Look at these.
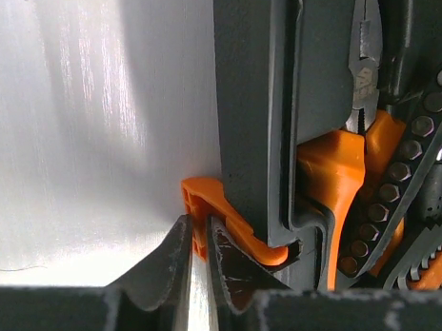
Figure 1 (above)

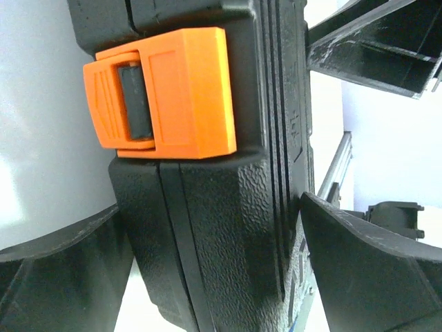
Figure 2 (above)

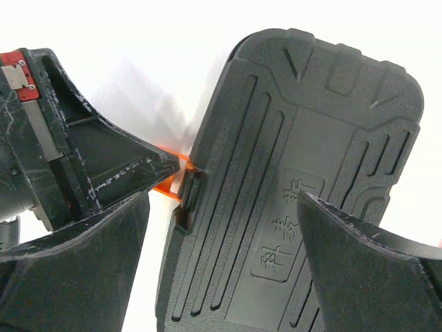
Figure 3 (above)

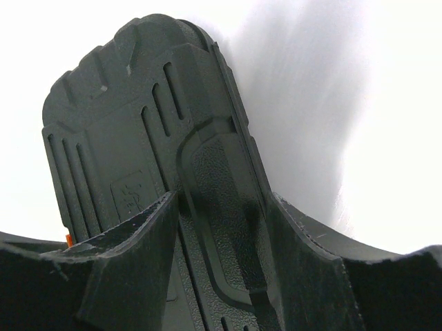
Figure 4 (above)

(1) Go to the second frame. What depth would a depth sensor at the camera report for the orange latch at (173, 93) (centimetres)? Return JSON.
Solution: {"result_cm": 8.8}
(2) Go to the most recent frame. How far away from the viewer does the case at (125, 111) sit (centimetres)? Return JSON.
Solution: {"result_cm": 15.7}
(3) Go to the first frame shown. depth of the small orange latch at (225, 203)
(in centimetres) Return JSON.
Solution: {"result_cm": 13.3}
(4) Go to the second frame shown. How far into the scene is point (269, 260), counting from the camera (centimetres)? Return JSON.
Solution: {"result_cm": 10.4}
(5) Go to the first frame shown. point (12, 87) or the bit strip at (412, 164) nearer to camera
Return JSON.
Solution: {"result": "point (12, 87)"}
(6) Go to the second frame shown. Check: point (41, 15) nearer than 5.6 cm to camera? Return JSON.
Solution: {"result": false}
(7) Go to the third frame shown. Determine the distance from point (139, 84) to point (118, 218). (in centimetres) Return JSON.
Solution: {"result_cm": 15.5}
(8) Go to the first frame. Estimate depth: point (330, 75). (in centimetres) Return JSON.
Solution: {"result_cm": 11.6}
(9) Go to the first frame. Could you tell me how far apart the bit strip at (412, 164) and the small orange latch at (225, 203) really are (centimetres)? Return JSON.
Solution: {"result_cm": 6.9}
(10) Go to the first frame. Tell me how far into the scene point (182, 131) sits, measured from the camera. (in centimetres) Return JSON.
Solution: {"result_cm": 13.9}
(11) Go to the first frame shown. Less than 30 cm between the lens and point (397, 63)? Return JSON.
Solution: {"result": true}
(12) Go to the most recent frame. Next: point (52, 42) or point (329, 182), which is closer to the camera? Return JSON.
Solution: {"result": "point (329, 182)"}
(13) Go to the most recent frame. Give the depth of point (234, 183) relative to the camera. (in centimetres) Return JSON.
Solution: {"result_cm": 12.6}
